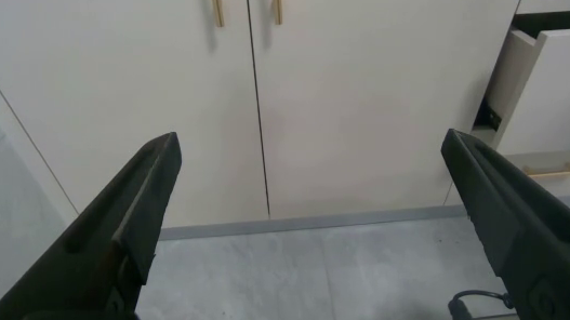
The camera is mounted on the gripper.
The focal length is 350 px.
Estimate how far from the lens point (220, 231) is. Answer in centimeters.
It's roughly 89.5cm from the lens.
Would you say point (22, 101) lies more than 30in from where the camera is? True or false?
False
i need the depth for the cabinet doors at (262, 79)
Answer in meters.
Depth: 0.571m.
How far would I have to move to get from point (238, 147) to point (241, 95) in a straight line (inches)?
4.4in
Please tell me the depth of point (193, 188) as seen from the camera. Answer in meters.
It's about 0.723m away.
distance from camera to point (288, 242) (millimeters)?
Around 885mm.
